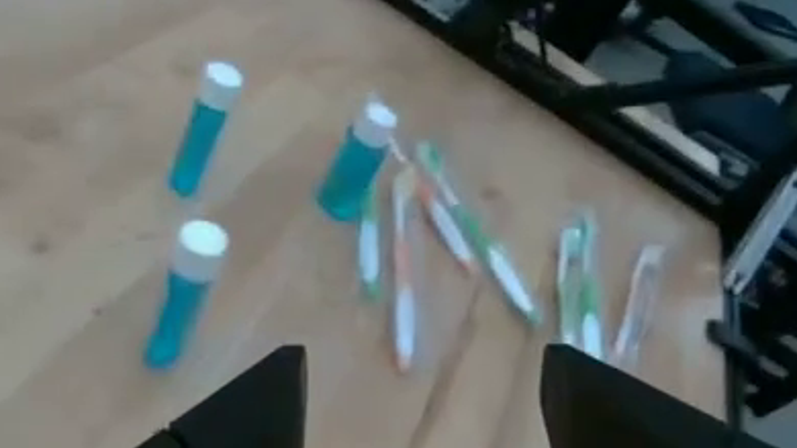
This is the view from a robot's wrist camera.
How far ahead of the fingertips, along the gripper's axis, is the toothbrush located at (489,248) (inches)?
Around 16.4in forward.
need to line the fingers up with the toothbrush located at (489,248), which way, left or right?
Should be right.
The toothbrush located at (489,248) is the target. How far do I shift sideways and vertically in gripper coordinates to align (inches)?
Go 3.7in right and 5.0in down.
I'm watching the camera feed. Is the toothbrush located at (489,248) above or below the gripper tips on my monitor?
The toothbrush located at (489,248) appears above the gripper tips in the shot.
